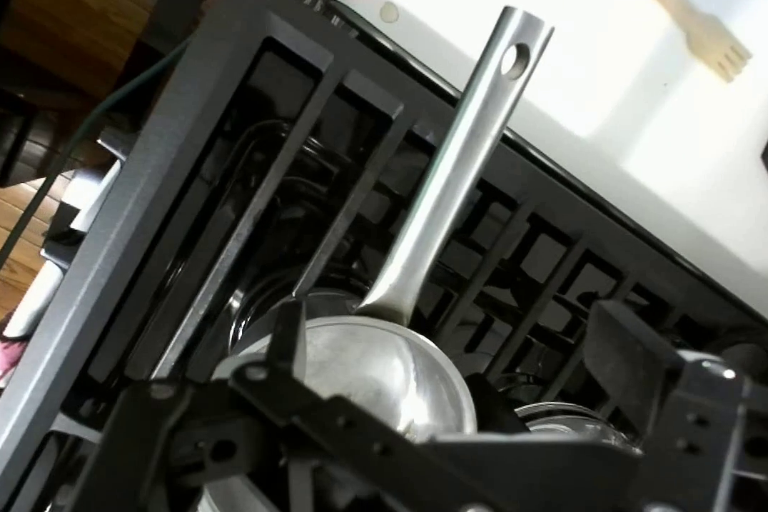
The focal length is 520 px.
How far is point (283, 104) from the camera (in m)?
0.353
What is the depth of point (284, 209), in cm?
38.0
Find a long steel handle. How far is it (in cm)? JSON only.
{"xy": [521, 32], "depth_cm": 22.2}
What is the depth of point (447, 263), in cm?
41.2
